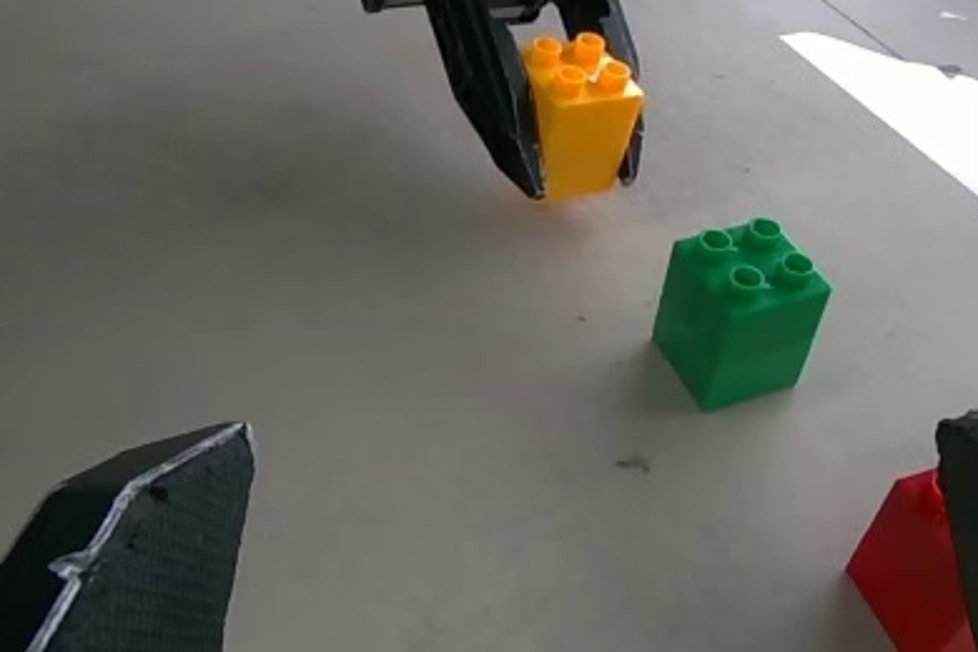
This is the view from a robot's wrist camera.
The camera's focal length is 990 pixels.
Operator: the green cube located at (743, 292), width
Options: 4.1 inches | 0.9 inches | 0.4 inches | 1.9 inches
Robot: 1.9 inches
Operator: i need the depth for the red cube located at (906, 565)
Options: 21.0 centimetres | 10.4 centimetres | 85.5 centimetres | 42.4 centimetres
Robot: 21.0 centimetres
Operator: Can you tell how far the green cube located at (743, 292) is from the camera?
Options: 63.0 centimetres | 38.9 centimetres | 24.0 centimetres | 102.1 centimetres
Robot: 24.0 centimetres
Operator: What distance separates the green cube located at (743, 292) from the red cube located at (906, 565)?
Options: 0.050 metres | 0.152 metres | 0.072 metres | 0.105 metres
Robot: 0.072 metres
